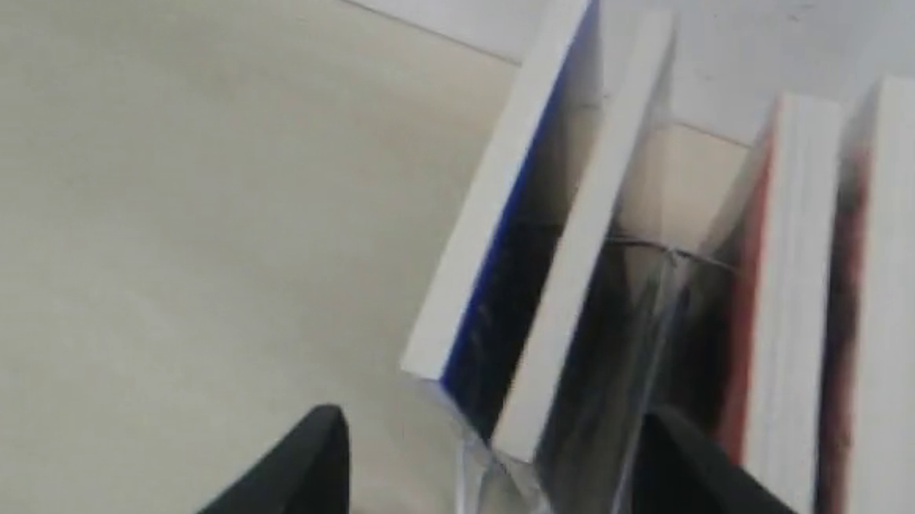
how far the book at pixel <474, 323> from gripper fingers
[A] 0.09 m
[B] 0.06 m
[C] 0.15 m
[A] 0.09 m
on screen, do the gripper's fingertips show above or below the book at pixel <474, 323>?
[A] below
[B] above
[A] below
